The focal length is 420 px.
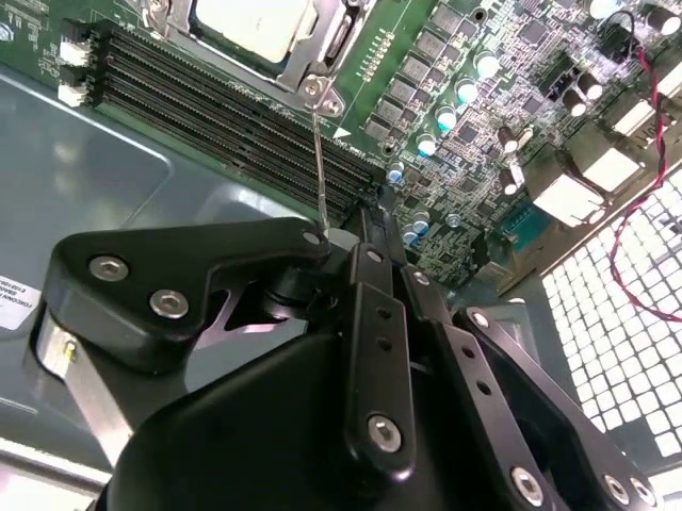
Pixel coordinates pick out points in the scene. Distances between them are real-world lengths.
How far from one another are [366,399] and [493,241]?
0.571 feet

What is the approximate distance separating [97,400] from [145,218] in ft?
0.436

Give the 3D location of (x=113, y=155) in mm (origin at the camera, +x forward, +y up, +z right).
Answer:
(202, 46, -109)

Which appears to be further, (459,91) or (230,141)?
(230,141)

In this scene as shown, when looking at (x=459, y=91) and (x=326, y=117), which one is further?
(x=326, y=117)

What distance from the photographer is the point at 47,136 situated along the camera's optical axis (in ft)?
0.626

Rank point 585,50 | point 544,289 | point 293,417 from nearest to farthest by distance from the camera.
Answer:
point 293,417, point 585,50, point 544,289

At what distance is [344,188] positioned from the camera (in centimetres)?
22.0

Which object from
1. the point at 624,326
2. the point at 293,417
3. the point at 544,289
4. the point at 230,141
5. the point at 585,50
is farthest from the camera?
the point at 230,141

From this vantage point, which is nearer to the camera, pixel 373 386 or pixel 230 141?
pixel 373 386

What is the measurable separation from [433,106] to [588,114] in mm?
66

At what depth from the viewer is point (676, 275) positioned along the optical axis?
13.5 centimetres

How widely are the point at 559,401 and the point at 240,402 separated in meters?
0.076

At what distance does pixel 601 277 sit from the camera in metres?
0.163

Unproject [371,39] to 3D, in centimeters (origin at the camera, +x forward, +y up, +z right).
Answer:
(17.4, 8.8, 1.3)

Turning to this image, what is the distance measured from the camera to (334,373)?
0.265 ft

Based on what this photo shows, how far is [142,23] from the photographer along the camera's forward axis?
0.182 m

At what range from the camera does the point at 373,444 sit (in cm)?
6.2

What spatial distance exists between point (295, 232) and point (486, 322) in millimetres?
61

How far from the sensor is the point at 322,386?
0.254 feet

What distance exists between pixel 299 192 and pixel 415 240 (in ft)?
0.221

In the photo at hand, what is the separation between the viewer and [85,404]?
2.88 inches

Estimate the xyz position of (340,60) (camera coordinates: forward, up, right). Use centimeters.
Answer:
(17.6, 8.0, 0.0)
